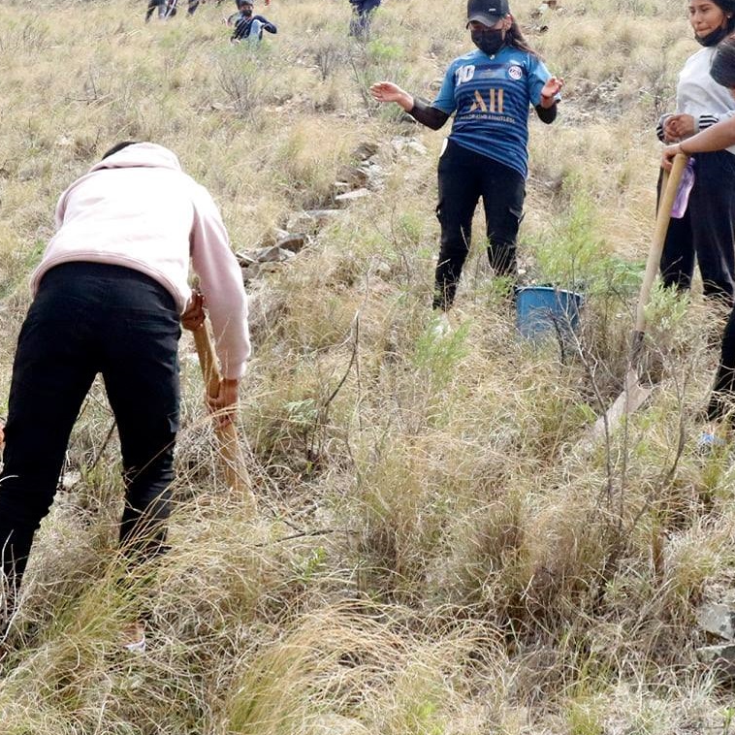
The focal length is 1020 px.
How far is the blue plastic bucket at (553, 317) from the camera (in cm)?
467.2
